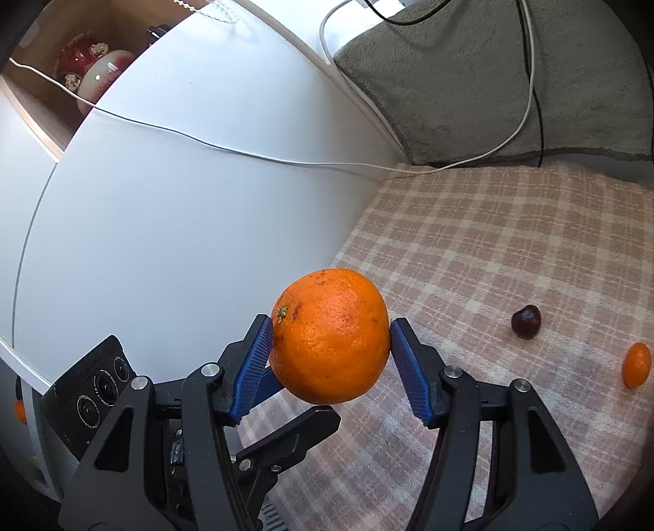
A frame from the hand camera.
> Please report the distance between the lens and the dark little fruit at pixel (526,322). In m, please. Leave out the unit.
0.127
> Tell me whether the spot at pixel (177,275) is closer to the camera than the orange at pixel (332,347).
No.
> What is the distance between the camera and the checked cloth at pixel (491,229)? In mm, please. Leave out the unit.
200
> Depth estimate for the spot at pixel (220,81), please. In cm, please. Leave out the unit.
22.7
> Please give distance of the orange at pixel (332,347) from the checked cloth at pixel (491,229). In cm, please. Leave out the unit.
19.2
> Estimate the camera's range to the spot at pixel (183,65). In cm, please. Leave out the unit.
19.6
